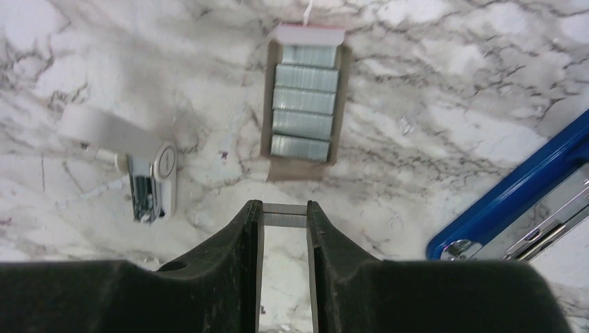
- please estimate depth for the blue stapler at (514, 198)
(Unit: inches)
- ~7.0 inches
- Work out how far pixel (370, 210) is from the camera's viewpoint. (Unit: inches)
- ~8.0 inches
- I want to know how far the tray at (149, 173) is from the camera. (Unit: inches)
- ~7.3 inches
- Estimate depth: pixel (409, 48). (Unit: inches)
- ~6.4 inches
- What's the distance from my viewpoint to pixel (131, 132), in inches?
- ~5.9 inches
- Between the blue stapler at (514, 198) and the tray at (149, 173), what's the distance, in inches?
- ~8.7 inches
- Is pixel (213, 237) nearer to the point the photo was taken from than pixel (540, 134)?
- Yes
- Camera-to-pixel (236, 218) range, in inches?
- ~4.5 inches
